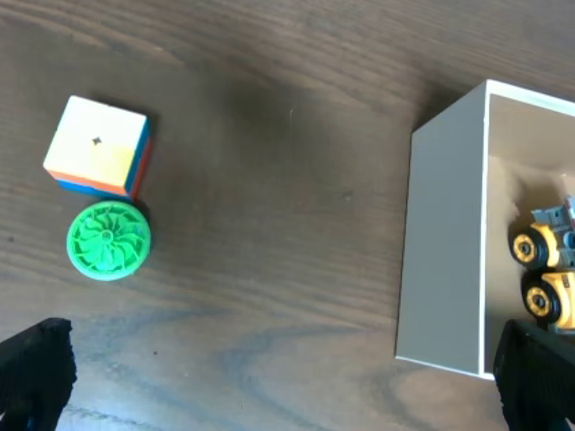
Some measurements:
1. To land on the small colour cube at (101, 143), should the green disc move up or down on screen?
Up
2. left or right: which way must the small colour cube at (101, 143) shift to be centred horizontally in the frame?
Right
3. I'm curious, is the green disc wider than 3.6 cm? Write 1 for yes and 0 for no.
1
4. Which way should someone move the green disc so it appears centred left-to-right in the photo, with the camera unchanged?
Right
